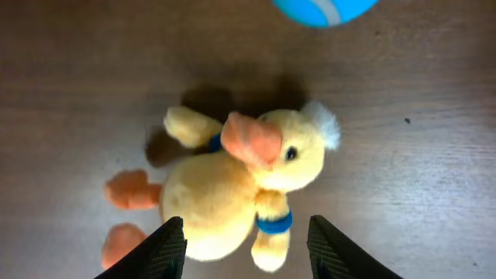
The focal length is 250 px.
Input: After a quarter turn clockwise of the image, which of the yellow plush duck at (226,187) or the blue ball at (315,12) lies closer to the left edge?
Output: the yellow plush duck
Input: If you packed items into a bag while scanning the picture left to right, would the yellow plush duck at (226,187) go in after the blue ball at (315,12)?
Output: no
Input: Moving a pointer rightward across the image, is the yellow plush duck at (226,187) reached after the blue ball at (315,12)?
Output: no
